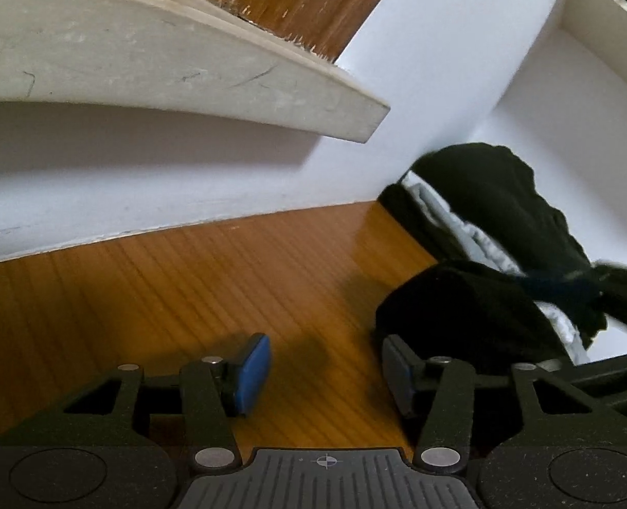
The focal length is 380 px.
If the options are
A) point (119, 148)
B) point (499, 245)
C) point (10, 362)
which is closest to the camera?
point (10, 362)

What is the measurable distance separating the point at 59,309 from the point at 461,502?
0.467 feet

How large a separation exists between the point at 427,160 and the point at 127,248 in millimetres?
397

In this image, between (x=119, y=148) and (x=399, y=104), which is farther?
(x=399, y=104)

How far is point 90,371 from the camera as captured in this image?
0.114 m

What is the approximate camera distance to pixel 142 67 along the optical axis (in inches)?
2.90

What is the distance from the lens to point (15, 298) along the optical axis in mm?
110

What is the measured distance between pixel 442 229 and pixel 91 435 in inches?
17.07

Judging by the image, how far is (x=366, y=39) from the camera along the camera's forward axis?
187 mm

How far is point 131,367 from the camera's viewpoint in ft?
0.291

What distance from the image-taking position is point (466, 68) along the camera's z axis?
0.346 metres

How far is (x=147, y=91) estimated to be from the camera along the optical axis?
8.0 centimetres

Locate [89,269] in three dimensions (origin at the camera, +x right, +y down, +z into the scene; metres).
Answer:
(-0.096, 0.007, 0.145)

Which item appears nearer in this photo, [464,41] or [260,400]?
[260,400]

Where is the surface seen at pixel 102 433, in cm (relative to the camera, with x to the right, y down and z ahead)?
(-4.2, 3.5, 6.1)

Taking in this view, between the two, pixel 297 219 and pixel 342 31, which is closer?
pixel 342 31

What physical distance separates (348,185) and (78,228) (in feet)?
0.853

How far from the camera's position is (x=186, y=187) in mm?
182

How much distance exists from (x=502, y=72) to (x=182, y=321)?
1.818 feet

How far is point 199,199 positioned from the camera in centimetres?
19.9

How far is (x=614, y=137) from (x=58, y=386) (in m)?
0.824

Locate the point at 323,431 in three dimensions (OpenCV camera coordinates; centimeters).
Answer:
(0.4, 7.8, 15.7)

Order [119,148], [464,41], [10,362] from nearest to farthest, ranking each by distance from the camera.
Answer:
[10,362] < [119,148] < [464,41]
